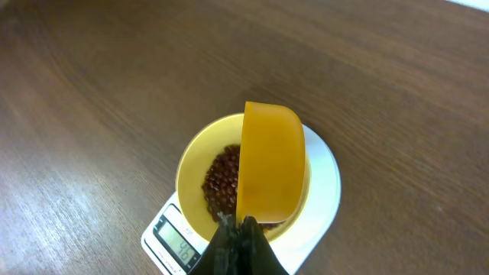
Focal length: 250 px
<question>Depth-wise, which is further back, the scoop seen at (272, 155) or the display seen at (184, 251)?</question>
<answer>the display</answer>
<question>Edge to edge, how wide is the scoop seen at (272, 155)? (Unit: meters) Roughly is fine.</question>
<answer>approx. 0.03 meters</answer>
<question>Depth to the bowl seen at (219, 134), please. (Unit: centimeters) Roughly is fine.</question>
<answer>approx. 25 centimeters</answer>
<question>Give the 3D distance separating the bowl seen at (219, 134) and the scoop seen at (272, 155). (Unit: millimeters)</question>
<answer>approx. 145 millimeters</answer>
